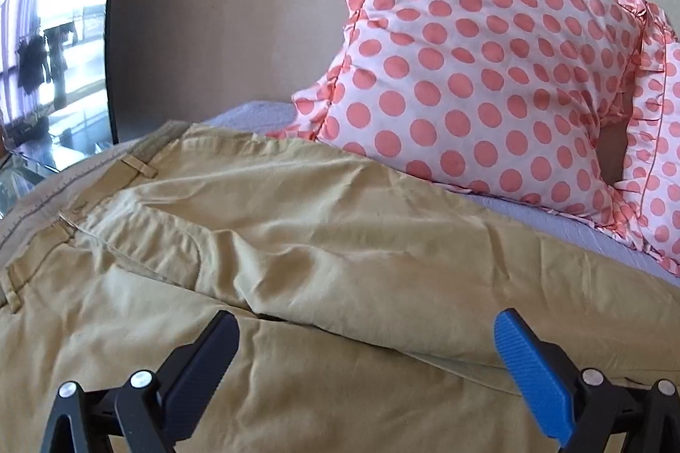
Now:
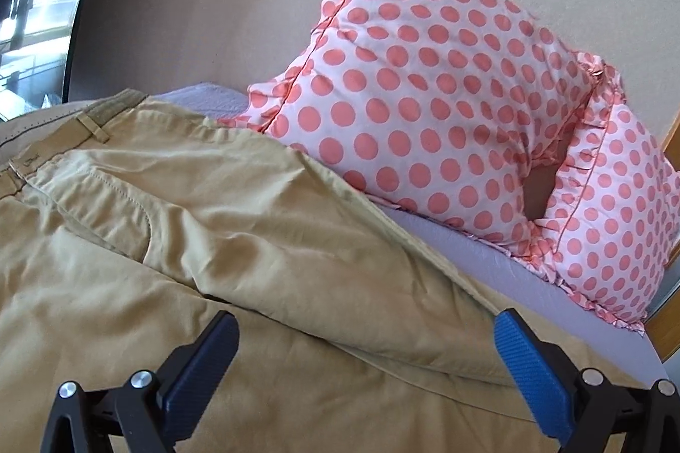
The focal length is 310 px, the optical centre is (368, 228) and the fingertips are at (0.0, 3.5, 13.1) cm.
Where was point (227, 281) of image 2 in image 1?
[281, 298]
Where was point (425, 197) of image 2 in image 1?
[496, 176]
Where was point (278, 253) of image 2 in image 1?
[335, 261]
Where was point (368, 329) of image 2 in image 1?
[438, 331]
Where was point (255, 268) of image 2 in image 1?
[310, 281]
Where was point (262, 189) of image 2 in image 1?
[319, 195]
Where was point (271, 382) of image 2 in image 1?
[334, 400]
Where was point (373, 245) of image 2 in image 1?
[446, 235]
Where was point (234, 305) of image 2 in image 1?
[289, 322]
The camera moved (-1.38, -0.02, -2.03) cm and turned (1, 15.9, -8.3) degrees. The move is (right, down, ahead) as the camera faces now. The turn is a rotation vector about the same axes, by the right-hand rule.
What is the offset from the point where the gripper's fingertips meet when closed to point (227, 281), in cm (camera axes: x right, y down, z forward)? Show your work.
Same point in image 1: (281, 298)
Lens distortion: too large to triangulate
Depth ≈ 15.6 cm
Right of the camera ≈ -7.8 cm
Down from the camera ≈ 3.0 cm
Offset = (right, down, depth) - fingertips = (-7.8, 3.0, 15.6) - (0.0, 3.5, 13.1) = (-7.8, -0.5, 2.5) cm
Would the fingertips close on that exact spot? no
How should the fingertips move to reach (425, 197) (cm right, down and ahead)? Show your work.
Same point in image 1: (496, 176)
Lens distortion: too large to triangulate
Depth ≈ 36.6 cm
Right of the camera = (x - centre x) × depth / focal length = (425 - 368) × 36.6 / 310 = 6.7 cm
Down from the camera = (y - centre y) × depth / focal length = (197 - 228) × 36.6 / 310 = -3.7 cm
Offset = (right, down, depth) - fingertips = (6.7, -3.7, 36.6) - (0.0, 3.5, 13.1) = (6.7, -7.2, 23.5) cm
Would the fingertips close on that exact spot? no
